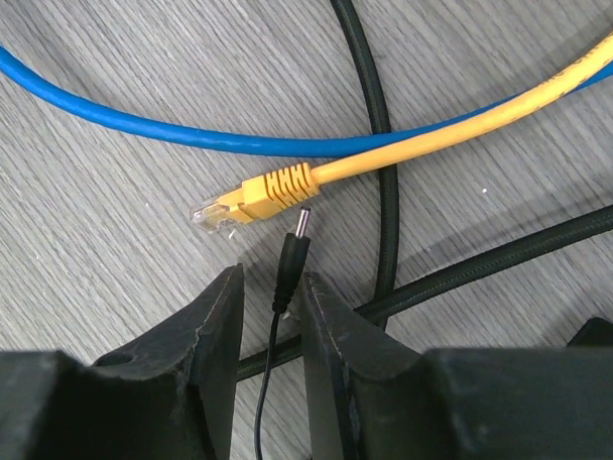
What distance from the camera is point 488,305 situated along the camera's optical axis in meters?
0.15

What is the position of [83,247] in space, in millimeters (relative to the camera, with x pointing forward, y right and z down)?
(158, -84, 7)

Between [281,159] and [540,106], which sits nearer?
[540,106]

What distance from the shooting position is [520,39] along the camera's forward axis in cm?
14.0

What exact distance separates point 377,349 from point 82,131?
0.13 m

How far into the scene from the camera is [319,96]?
0.479ft

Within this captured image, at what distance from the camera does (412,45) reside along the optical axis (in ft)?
0.47

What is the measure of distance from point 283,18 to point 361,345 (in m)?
0.11

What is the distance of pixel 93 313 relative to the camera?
0.528ft

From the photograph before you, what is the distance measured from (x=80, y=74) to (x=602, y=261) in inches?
7.42

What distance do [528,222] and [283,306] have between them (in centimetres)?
8.4

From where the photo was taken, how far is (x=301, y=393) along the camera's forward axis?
15.8 centimetres

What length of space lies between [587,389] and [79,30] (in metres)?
0.18

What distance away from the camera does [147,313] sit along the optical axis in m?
0.16

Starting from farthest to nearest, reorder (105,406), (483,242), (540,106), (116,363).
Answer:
1. (483,242)
2. (540,106)
3. (116,363)
4. (105,406)

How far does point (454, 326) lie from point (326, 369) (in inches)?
3.50

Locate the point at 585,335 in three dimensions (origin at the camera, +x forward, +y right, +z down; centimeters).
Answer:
(14.6, 8.9, 3.4)

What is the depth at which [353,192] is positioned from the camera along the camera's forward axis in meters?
0.15

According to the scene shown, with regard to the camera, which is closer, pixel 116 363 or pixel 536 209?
pixel 116 363

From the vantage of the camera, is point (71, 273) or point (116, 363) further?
point (71, 273)

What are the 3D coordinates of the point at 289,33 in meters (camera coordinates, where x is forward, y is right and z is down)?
(0.145, -0.006, -0.065)

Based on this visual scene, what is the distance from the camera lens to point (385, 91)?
14.4 cm

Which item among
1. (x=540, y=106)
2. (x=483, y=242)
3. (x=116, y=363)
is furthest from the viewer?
(x=483, y=242)
